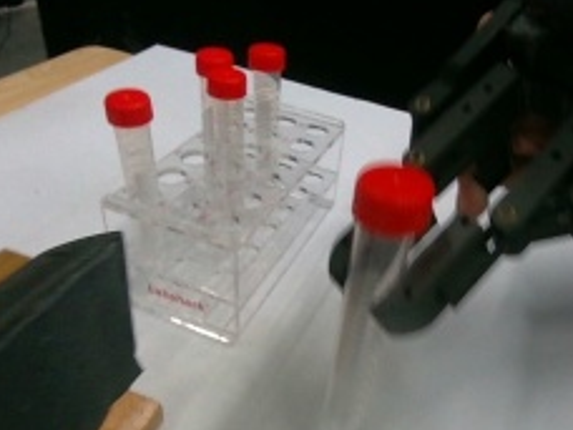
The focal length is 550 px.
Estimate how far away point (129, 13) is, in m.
1.383
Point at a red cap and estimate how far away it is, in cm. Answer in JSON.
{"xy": [395, 187], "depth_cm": 14.2}
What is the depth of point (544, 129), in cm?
20.1
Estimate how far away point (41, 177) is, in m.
0.412
